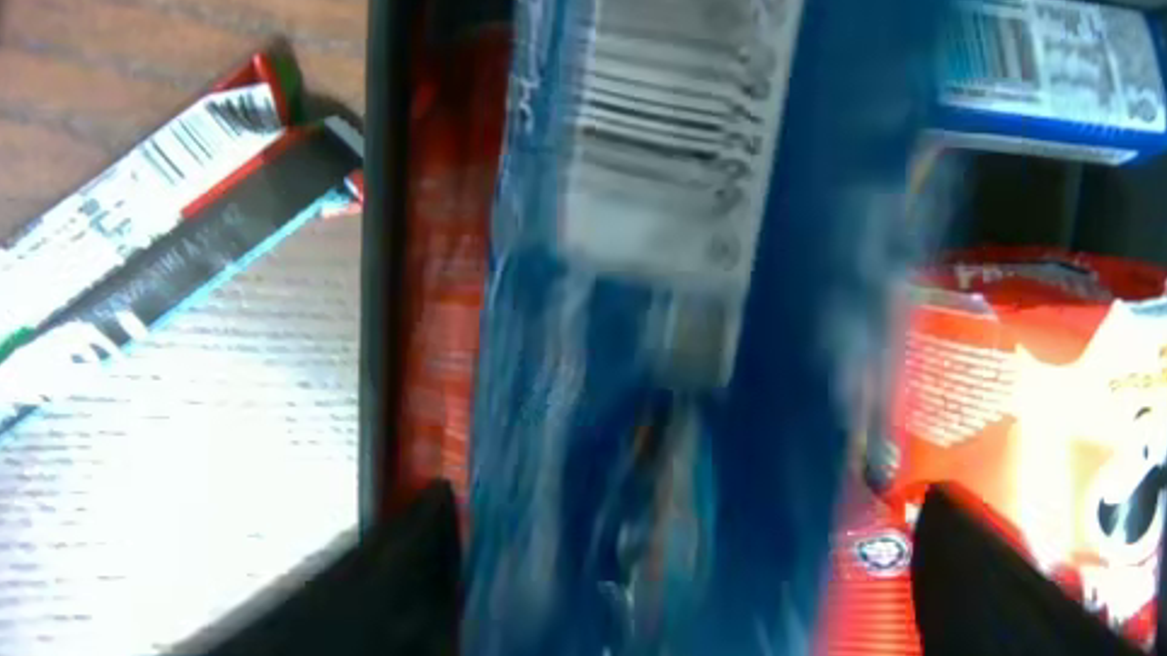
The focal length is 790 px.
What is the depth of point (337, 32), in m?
0.174
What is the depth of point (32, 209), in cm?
16.3
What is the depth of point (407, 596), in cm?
7.5
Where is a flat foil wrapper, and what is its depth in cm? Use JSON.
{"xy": [119, 267], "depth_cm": 15.2}
